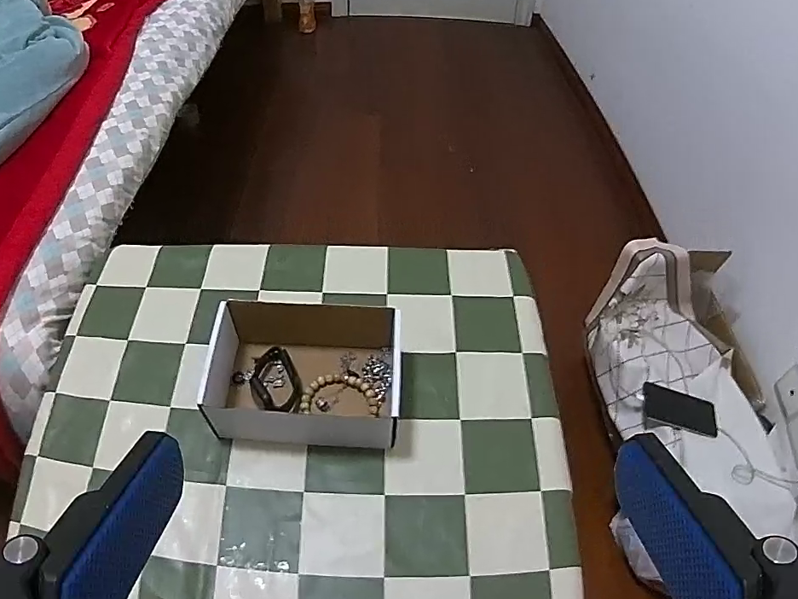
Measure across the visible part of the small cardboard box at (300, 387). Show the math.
True span ≈ 14.2 cm
Edges: (297, 443), (306, 303)
Span in the image = √((306 - 297)² + (443 - 303)²) = 140 px
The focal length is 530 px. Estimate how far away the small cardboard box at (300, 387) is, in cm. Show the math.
Depth = focal length · true span / span in the image = 530 · 14.2 / 140 = 53.8 cm
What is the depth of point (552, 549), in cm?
44.3
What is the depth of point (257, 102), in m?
1.728
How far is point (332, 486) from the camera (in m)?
0.478
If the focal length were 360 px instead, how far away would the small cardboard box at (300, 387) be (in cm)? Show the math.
Depth = focal length · true span / span in the image = 360 · 14.2 / 140 = 36.5 cm
